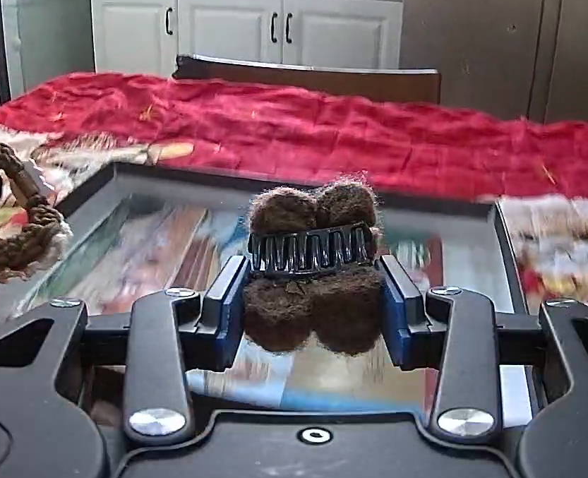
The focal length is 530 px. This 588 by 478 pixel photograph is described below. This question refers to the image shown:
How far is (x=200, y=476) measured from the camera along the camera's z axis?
53 millimetres

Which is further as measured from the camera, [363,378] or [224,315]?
[363,378]

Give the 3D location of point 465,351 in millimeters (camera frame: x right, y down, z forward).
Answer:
(26, 18, 78)

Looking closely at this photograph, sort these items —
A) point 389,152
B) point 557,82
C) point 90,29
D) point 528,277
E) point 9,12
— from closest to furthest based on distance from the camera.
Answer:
1. point 528,277
2. point 389,152
3. point 557,82
4. point 9,12
5. point 90,29

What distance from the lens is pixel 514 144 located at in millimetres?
566

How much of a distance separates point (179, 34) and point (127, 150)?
1.617 m

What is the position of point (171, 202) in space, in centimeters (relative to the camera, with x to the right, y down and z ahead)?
(-10.2, -2.8, 43.1)

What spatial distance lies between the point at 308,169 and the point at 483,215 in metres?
0.190

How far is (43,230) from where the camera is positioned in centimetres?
21.1

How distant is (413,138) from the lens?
584mm

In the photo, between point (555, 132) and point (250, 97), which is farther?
point (250, 97)

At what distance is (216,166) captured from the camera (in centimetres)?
51.3

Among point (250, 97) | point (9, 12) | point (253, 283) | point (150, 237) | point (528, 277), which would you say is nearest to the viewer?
point (253, 283)

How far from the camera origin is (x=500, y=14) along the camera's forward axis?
4.160 feet

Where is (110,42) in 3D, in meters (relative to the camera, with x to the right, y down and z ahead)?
(-0.816, -0.830, 2.088)

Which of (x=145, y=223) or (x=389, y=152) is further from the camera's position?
(x=389, y=152)

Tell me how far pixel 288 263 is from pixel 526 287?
27.4 centimetres

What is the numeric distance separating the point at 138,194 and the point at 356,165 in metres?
0.216

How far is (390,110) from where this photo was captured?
0.640 meters

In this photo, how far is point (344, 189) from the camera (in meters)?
0.146

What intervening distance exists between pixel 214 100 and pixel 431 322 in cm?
61.8

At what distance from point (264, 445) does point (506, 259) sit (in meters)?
0.310

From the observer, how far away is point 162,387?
69mm
